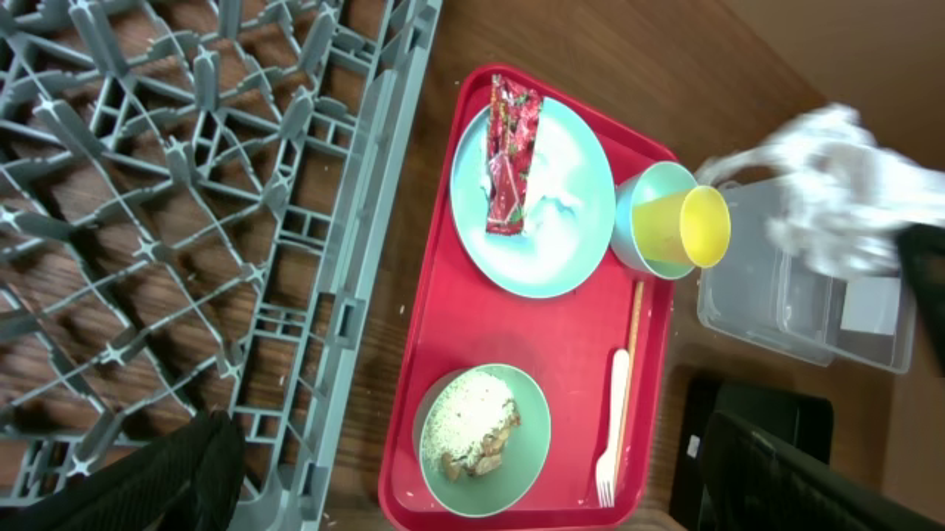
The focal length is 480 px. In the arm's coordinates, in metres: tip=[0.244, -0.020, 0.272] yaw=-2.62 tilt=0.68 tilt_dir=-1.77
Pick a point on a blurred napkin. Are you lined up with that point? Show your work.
Blurred napkin: at (827, 186)
Where the gripper would land if it went straight down: (286, 325)
Offset right in the image ≈ 0.257 m
Offset up in the image ≈ 0.086 m
Image right, in the arm's axes = (cos(yaw), sin(yaw)) = (cos(-2.62), sin(-2.62)) = (-0.867, -0.498)
Image up, in the arm's axes = (-sin(yaw), cos(yaw)) = (0.498, -0.867)
Move = offset right × image right + offset up × image up = 0.257 × (-0.867, -0.498) + 0.086 × (0.498, -0.867) = (-0.180, -0.203) m
New position = tip + move = (0.244, -0.020) + (-0.180, -0.203) = (0.064, -0.223) m
Length of the move = √((-0.180)² + (-0.203)²) = 0.271 m
Lined up (within 0.02 m)? 0.271 ≥ 0.02, so no
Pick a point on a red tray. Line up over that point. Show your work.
Red tray: at (442, 339)
Where the gripper would land if it went straight down: (286, 325)
Offset right in the image ≈ 0.127 m
Offset up in the image ≈ -0.018 m
Image right, in the arm's axes = (cos(yaw), sin(yaw)) = (cos(-2.62), sin(-2.62)) = (-0.867, -0.498)
Image up, in the arm's axes = (-sin(yaw), cos(yaw)) = (0.498, -0.867)
Move = offset right × image right + offset up × image up = 0.127 × (-0.867, -0.498) + (-0.018) × (0.498, -0.867) = (-0.119, -0.048) m
New position = tip + move = (0.244, -0.020) + (-0.119, -0.048) = (0.125, -0.068) m
Length of the move = √((-0.119)² + (-0.048)²) = 0.128 m
Lined up before moving (within 0.02 m)? 0.128 ≥ 0.02, so no
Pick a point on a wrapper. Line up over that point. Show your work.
Wrapper: at (511, 155)
Where the gripper would land if it went straight down: (286, 325)
Offset right in the image ≈ 0.177 m
Offset up in the image ≈ 0.142 m
Image right, in the arm's axes = (cos(yaw), sin(yaw)) = (cos(-2.62), sin(-2.62)) = (-0.867, -0.498)
Image up, in the arm's axes = (-sin(yaw), cos(yaw)) = (0.498, -0.867)
Move = offset right × image right + offset up × image up = 0.177 × (-0.867, -0.498) + 0.142 × (0.498, -0.867) = (-0.083, -0.211) m
New position = tip + move = (0.244, -0.020) + (-0.083, -0.211) = (0.161, -0.231) m
Length of the move = √((-0.083)² + (-0.211)²) = 0.227 m
Lined up before moving (within 0.02 m)? 0.227 ≥ 0.02, so no
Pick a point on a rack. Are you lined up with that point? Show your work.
Rack: at (176, 221)
Where the gripper would land if it went straight down: (286, 325)
Offset right in the image ≈ -0.070 m
Offset up in the image ≈ 0.070 m
Image right, in the arm's axes = (cos(yaw), sin(yaw)) = (cos(-2.62), sin(-2.62)) = (-0.867, -0.498)
Image up, in the arm's axes = (-sin(yaw), cos(yaw)) = (0.498, -0.867)
Move = offset right × image right + offset up × image up = -0.070 × (-0.867, -0.498) + 0.070 × (0.498, -0.867) = (0.096, -0.026) m
New position = tip + move = (0.244, -0.020) + (0.096, -0.026) = (0.340, -0.046) m
Length of the move = √(0.096² + (-0.026)²) = 0.099 m
Lined up (within 0.02 m)? 0.099 ≥ 0.02, so no
